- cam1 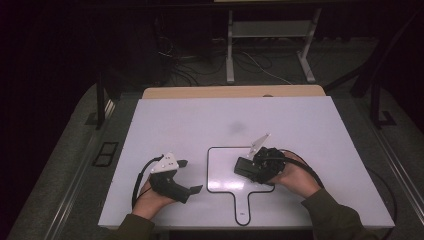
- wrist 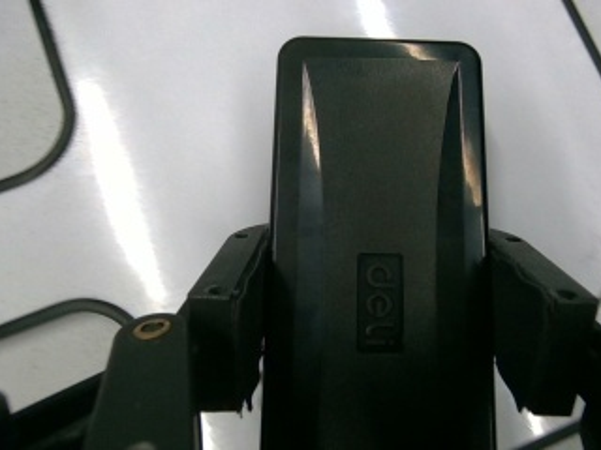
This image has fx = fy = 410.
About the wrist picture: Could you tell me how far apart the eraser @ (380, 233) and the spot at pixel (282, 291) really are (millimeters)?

22 millimeters

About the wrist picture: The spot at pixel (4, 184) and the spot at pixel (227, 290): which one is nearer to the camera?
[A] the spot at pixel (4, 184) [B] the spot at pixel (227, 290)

B

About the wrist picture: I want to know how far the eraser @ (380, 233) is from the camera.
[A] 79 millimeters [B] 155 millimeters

A

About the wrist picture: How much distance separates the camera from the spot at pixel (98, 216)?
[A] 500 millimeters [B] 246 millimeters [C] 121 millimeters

C

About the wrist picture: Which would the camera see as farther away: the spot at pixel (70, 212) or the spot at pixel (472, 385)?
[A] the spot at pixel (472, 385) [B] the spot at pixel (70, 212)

B

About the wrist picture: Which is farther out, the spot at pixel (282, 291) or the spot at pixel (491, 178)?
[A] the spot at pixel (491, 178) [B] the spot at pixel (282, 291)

A

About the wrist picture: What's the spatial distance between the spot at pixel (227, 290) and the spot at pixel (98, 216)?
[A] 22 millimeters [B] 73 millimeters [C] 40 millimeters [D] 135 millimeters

B

